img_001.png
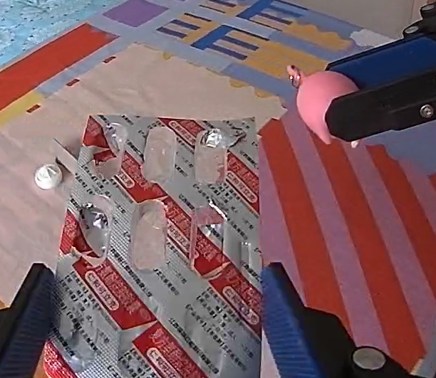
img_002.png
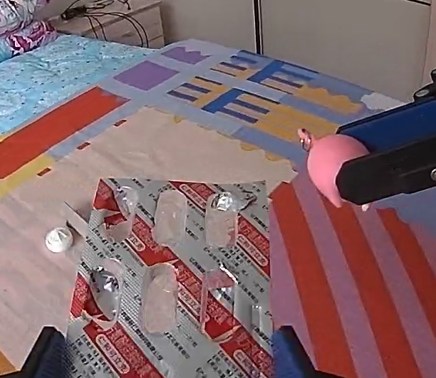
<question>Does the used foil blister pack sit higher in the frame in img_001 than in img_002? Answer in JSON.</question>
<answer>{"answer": "yes"}</answer>
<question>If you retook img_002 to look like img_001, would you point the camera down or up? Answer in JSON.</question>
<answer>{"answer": "down"}</answer>
